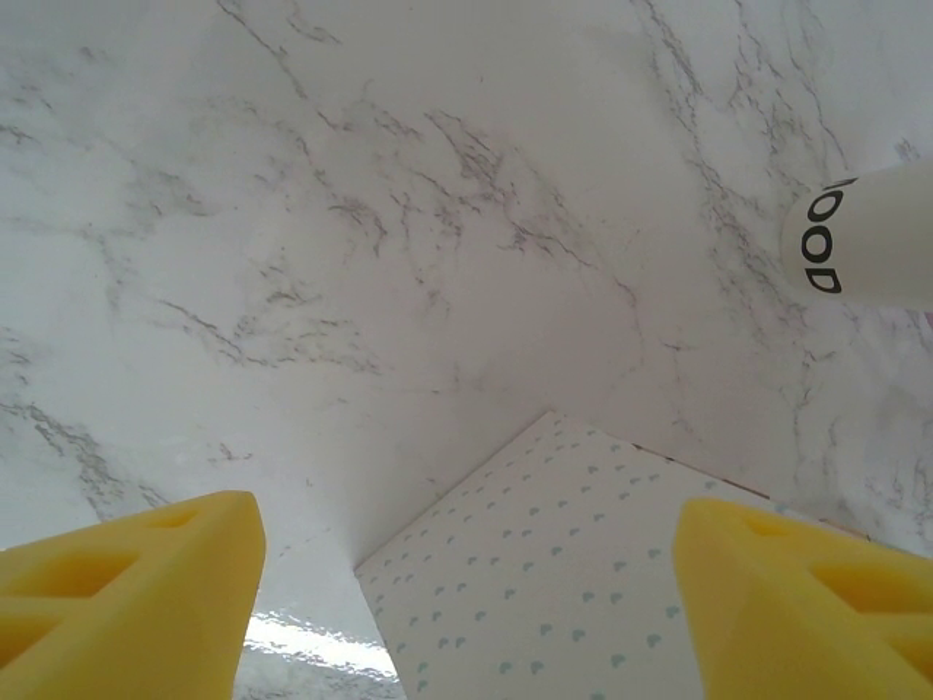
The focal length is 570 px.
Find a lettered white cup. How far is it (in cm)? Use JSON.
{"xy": [856, 239], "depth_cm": 27.5}
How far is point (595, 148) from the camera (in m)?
0.26
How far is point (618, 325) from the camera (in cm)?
27.6
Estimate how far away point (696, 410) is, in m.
0.30
